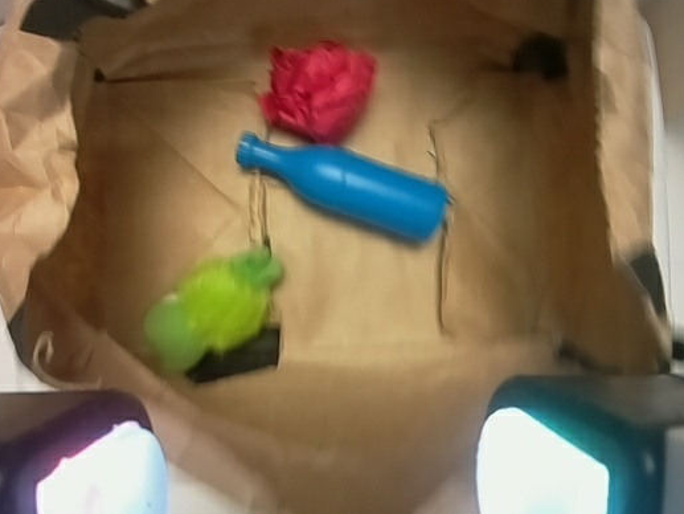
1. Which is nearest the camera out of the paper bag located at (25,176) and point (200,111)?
I'd say the paper bag located at (25,176).
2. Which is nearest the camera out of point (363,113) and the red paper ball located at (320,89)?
I'd say the red paper ball located at (320,89).
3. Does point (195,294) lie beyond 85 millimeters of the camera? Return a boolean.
True
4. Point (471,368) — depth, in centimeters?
I'd say 23.5 centimeters.
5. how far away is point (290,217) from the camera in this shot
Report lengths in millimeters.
Approximately 245 millimeters.
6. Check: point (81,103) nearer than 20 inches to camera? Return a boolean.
True
